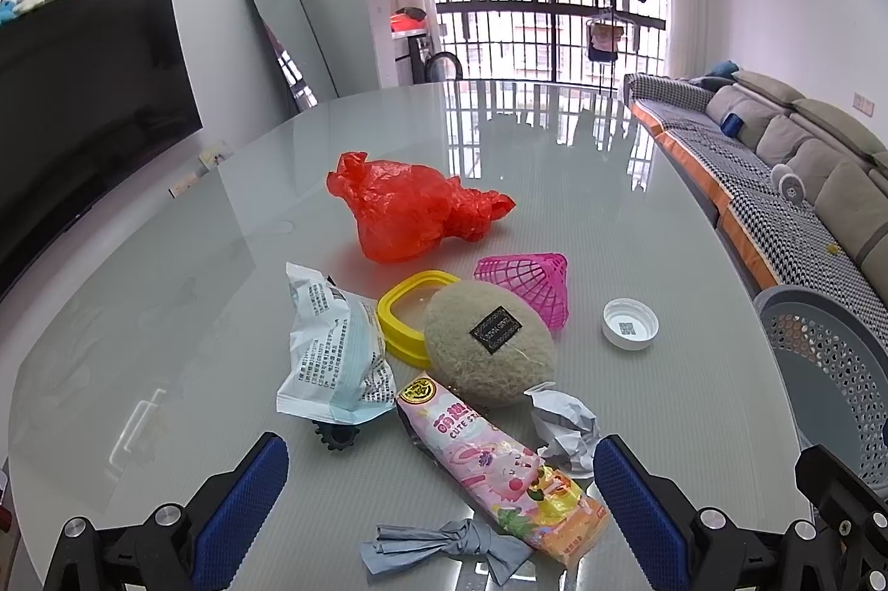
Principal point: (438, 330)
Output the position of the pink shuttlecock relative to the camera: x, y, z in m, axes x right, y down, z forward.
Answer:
(0.056, -0.032, 0.240)
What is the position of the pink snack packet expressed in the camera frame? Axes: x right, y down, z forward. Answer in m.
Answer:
(0.025, 0.061, 0.162)
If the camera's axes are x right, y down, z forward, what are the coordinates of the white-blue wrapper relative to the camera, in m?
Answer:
(-0.054, 0.010, 0.190)
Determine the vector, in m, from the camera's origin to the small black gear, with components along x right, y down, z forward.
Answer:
(-0.056, 0.057, 0.189)
